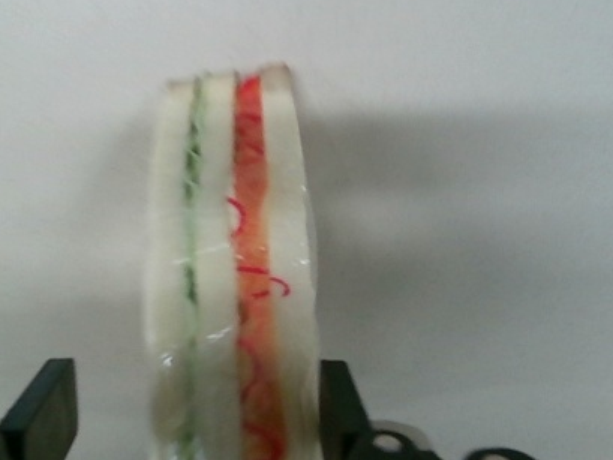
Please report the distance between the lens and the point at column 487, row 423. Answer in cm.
around 27.4 centimetres

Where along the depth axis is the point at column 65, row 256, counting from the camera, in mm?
around 225 millimetres

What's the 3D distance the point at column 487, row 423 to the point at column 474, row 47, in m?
around 0.164 metres

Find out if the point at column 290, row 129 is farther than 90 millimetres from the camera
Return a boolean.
true

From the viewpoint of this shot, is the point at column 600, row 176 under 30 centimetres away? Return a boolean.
true

